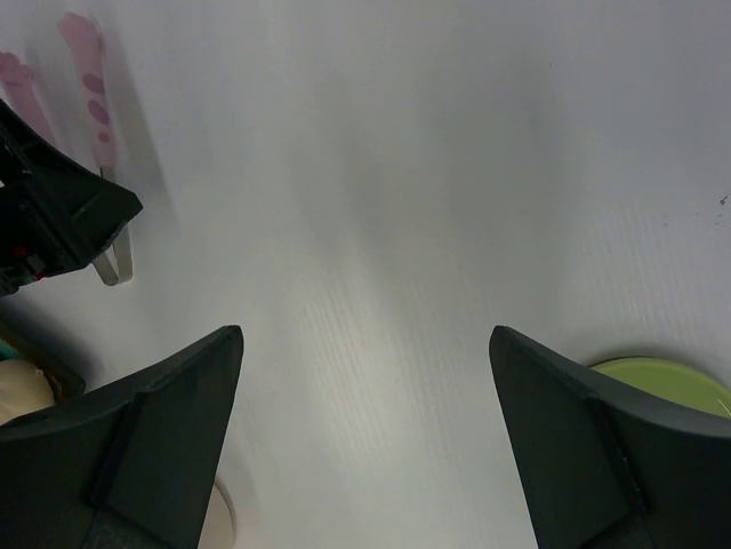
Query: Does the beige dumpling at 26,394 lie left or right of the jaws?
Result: Easy: left.
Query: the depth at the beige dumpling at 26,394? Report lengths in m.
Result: It's 0.331 metres away.
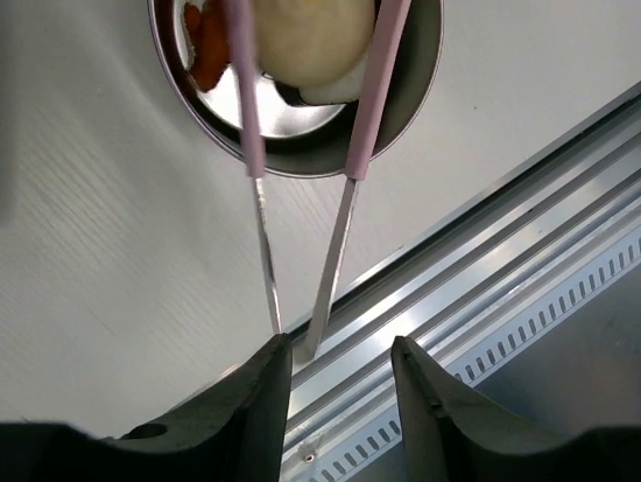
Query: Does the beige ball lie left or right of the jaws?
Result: Easy: left.
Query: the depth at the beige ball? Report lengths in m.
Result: It's 0.165 metres away.
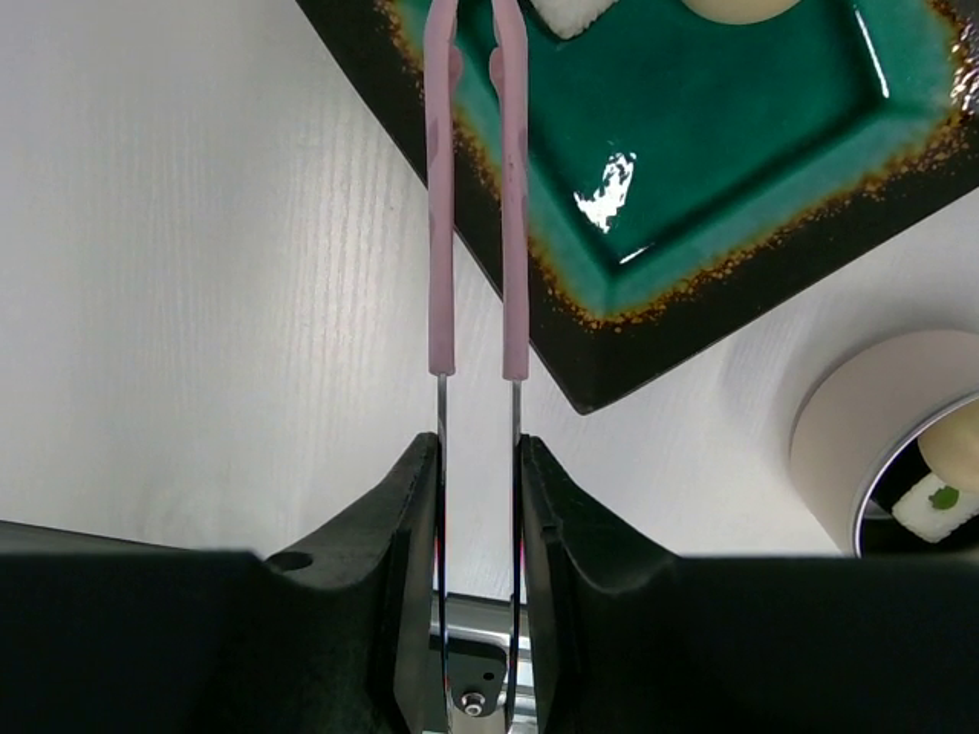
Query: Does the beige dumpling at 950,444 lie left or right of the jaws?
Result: Easy: right.
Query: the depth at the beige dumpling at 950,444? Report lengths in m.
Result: It's 0.243 metres away.
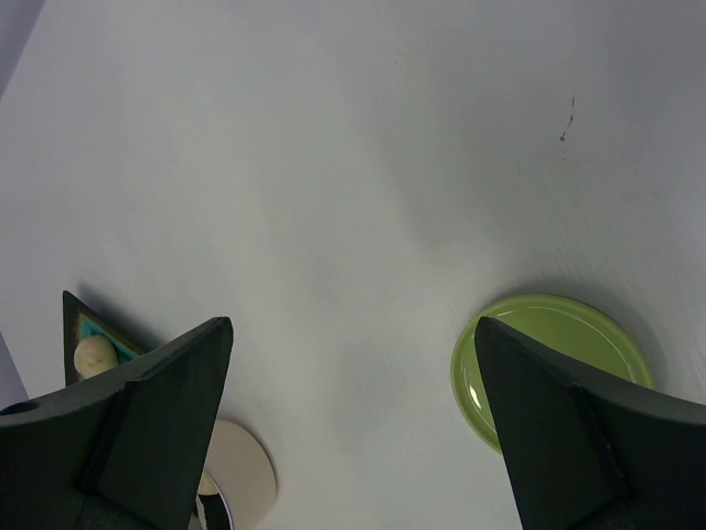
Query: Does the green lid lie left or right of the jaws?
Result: Easy: right.
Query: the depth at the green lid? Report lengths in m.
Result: It's 0.249 metres away.
